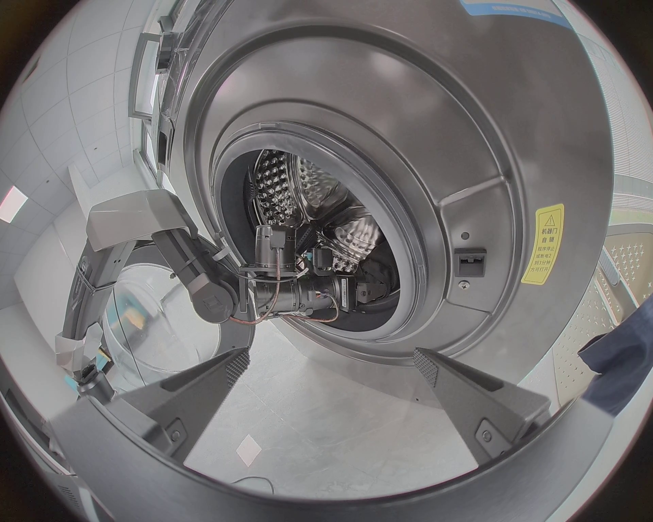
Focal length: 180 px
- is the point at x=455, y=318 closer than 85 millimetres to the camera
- No
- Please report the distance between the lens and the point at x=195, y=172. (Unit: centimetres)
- ~21.9 centimetres
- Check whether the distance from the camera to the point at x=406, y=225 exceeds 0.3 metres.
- No
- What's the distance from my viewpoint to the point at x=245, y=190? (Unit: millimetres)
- ~261 millimetres
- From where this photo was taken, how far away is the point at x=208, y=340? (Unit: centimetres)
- ~33.0 centimetres
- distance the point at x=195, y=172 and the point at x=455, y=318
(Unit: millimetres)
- ~386 millimetres
